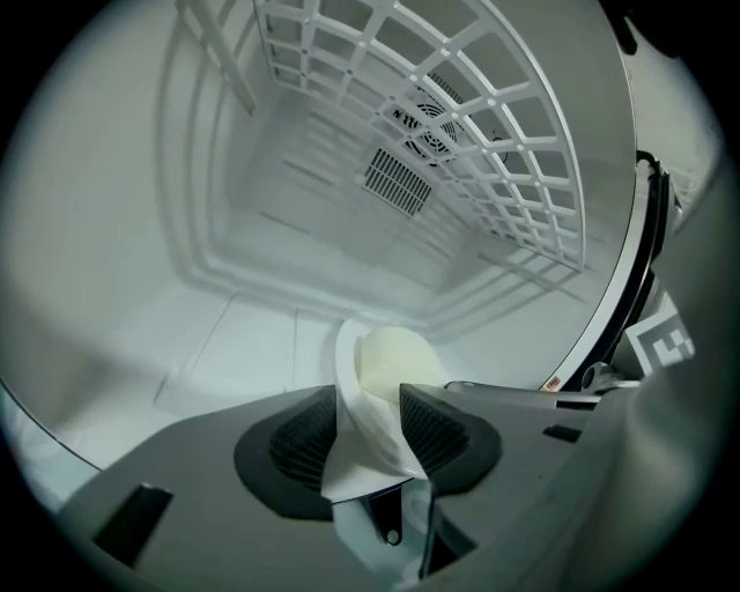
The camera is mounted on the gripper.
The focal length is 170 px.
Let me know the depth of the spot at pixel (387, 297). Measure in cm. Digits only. 25.7
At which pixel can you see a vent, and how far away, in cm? (398, 180), 18.3 cm
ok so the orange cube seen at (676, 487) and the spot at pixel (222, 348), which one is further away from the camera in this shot not in view
